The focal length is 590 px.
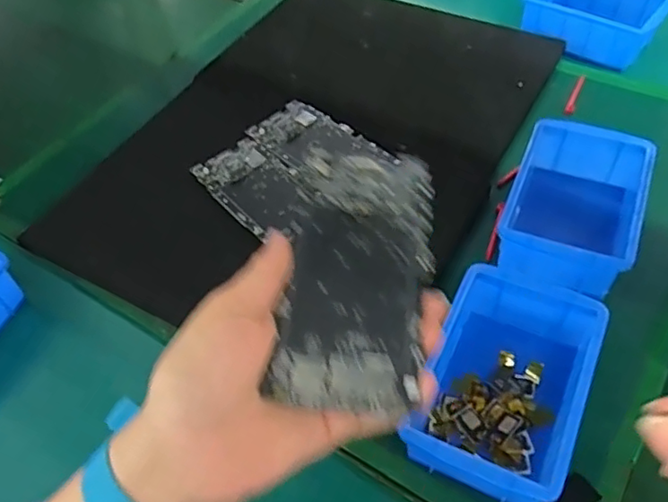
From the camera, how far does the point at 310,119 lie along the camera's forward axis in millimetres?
612

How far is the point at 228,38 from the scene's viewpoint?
746 millimetres

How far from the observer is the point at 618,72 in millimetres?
685

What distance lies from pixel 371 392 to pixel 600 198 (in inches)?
14.81

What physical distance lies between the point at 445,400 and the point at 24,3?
1.433 metres

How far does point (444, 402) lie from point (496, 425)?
38 millimetres

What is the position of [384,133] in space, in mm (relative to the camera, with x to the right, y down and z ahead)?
(50, -117, 599)

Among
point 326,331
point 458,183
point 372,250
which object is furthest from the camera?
point 458,183

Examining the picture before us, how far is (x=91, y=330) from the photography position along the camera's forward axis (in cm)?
55.1

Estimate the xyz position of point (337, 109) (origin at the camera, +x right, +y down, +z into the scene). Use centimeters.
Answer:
(0.4, -14.8, 62.8)

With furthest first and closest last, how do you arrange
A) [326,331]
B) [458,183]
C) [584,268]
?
[458,183] → [584,268] → [326,331]

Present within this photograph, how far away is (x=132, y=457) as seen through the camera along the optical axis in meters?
0.245

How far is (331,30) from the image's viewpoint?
719 mm

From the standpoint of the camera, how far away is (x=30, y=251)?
54.0cm

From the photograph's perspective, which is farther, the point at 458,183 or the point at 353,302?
the point at 458,183

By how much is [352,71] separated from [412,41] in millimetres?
85

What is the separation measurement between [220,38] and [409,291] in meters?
0.556

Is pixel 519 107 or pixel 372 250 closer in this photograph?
pixel 372 250

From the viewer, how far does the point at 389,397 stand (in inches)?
10.46

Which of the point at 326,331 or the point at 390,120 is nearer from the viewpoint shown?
the point at 326,331

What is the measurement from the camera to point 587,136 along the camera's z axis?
0.521 meters

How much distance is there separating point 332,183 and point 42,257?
1.105 feet

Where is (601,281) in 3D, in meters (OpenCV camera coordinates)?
(0.204, 0.023, 0.454)
